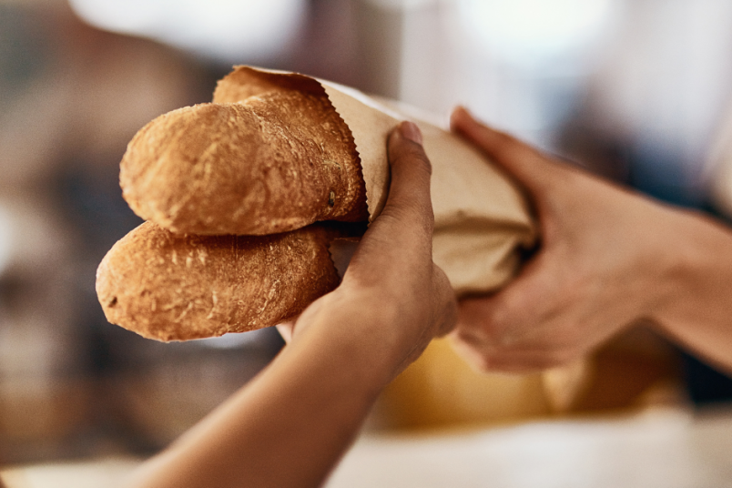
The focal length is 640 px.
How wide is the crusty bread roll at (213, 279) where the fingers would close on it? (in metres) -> 0.053 metres
